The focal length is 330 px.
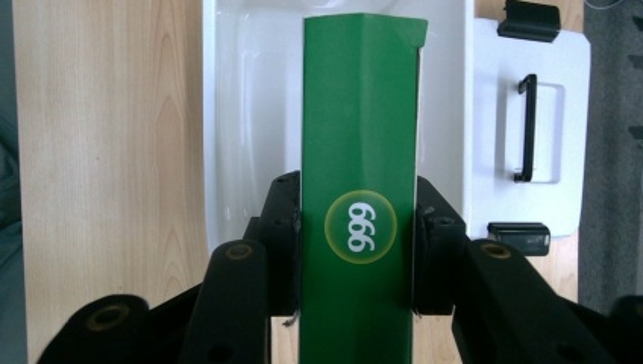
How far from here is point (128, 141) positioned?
30.7cm

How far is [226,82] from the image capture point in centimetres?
31.5

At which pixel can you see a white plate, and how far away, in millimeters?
(531,69), 349 millimeters

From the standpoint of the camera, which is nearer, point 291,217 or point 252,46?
point 291,217

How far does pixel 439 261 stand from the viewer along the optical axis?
0.254 feet

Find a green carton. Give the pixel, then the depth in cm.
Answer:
(358, 114), 8.1 cm

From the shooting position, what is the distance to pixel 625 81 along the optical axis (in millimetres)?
1263

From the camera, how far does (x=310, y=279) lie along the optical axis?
0.274 feet

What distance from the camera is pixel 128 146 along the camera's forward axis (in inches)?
12.08

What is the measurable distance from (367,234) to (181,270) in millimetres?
289

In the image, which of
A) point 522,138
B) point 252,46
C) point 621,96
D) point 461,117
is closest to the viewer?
point 461,117

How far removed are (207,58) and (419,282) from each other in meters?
0.180

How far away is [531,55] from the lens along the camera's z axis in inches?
13.74

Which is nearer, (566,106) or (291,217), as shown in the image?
(291,217)

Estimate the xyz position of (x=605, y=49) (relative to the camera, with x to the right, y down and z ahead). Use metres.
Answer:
(1.082, -0.502, 1.244)

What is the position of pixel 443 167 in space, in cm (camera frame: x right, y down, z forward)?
(9.3, -1.1, 25.0)

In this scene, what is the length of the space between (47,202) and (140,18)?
0.188m

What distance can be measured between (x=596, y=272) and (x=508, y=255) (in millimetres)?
1626

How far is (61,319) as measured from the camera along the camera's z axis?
0.303 metres
